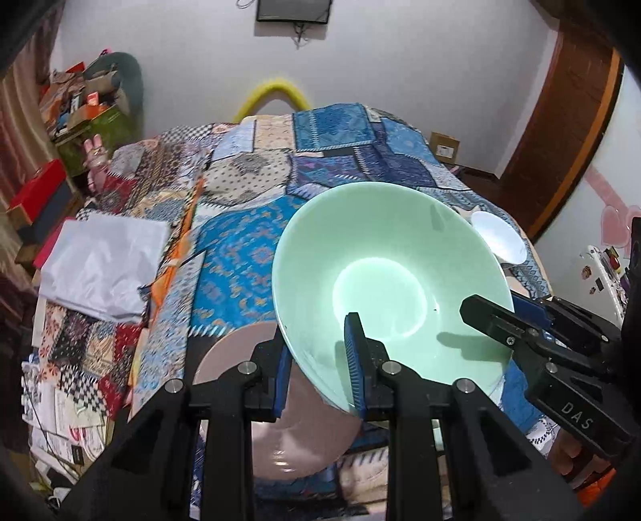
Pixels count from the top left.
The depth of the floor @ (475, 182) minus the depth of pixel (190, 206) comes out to 135 cm.
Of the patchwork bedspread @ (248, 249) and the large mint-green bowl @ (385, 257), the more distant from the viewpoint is the patchwork bedspread.
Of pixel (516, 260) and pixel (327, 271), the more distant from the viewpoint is pixel (516, 260).
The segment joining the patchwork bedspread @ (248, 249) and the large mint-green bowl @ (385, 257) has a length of 24 cm.
